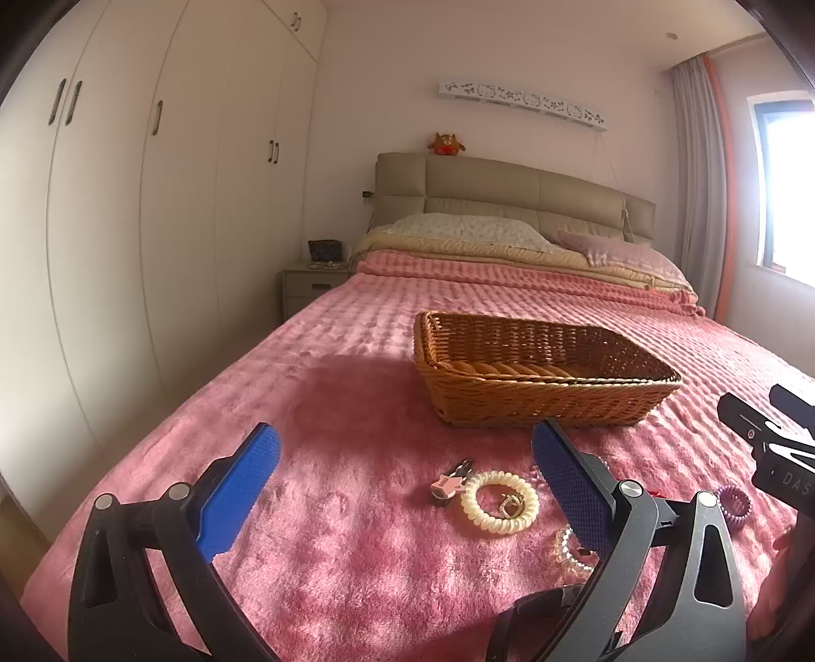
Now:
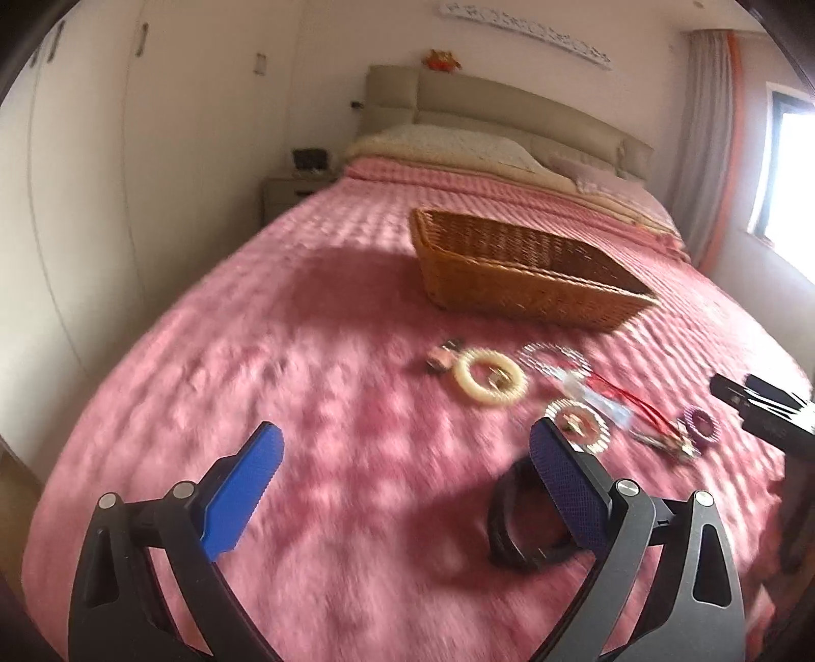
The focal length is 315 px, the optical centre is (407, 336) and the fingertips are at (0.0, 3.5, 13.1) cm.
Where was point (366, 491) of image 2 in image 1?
[358, 630]
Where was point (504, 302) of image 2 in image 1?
[515, 413]
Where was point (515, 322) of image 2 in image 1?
[528, 431]
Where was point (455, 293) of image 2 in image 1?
[462, 410]
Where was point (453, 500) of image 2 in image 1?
[451, 639]
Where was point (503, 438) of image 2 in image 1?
[511, 569]
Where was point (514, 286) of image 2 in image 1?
[525, 398]
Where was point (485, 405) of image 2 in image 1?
[493, 535]
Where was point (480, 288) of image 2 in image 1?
[488, 404]
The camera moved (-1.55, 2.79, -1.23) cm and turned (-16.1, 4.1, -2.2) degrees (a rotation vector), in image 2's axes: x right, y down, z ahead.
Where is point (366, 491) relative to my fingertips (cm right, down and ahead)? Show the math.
Same point in image 1: (358, 630)
Lens distortion: too large to triangulate
Depth ≈ 14.3 cm
Right of the camera ≈ -2.1 cm
Down from the camera ≈ 7.7 cm
From the fingertips = (right, down, depth) − fingertips = (-2.1, 7.7, 14.3) − (0.0, 3.5, 13.1) = (-2.1, 4.2, 1.2) cm
If I closed now, would that point be between the fingertips? no
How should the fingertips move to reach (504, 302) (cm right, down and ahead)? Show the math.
Same point in image 1: (515, 413)
Lens distortion: too large to triangulate
Depth ≈ 27.7 cm
Right of the camera ≈ 8.8 cm
Down from the camera ≈ -3.2 cm
From the fingertips = (right, down, depth) − fingertips = (8.8, -3.2, 27.7) − (0.0, 3.5, 13.1) = (8.8, -6.7, 14.6) cm
If I closed now, would that point be between the fingertips? no
